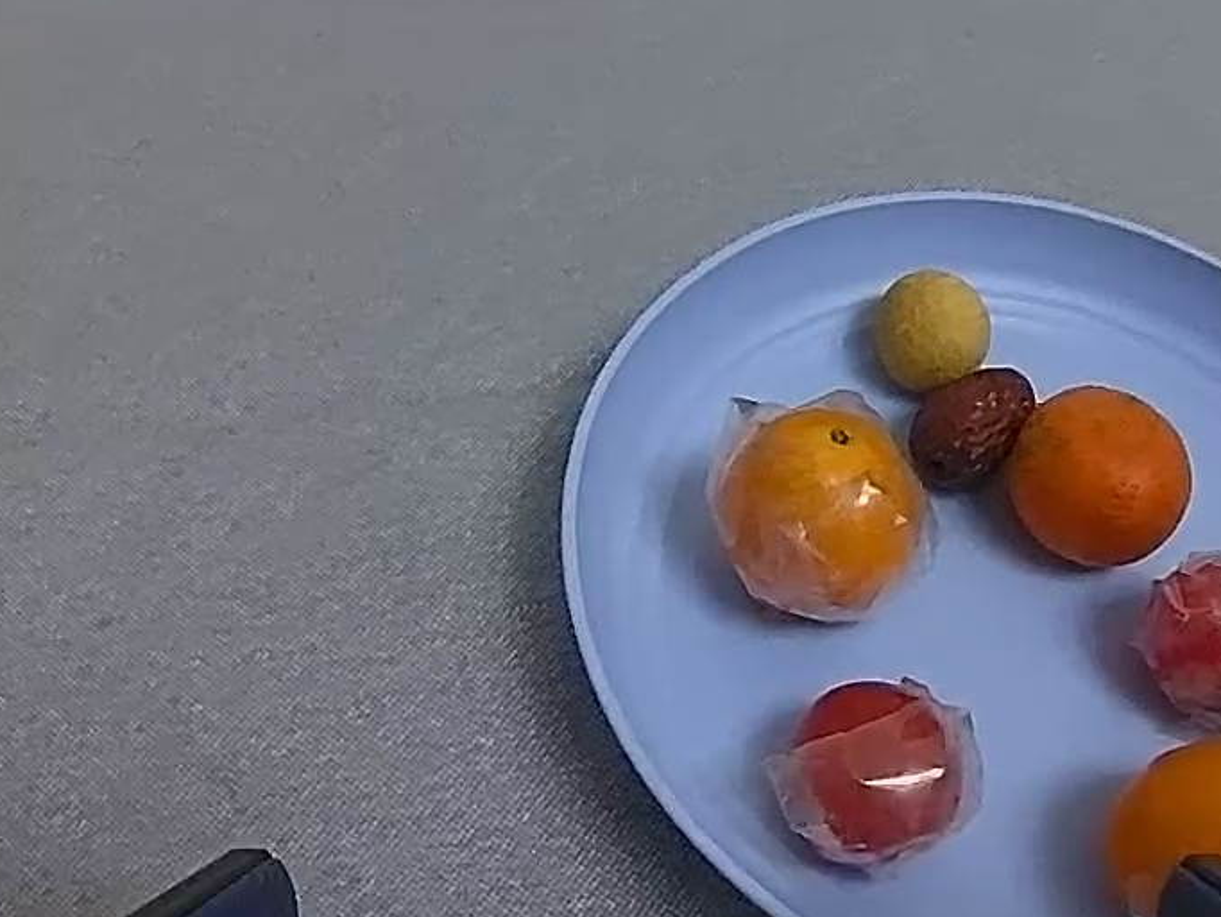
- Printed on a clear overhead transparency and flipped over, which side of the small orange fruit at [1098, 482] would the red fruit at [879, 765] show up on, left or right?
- Right
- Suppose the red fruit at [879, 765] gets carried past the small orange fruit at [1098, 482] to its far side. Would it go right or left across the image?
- Right
